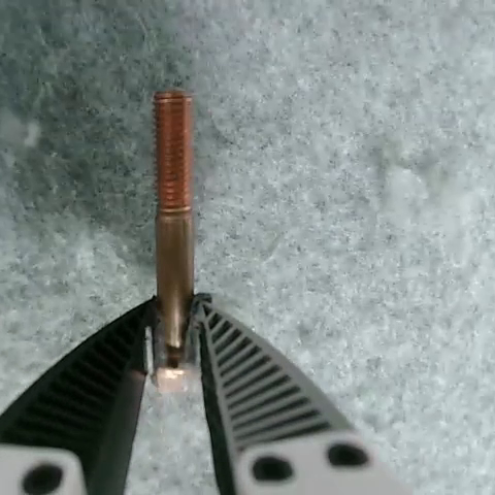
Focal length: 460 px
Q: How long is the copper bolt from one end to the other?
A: I'd say 7.1 cm.
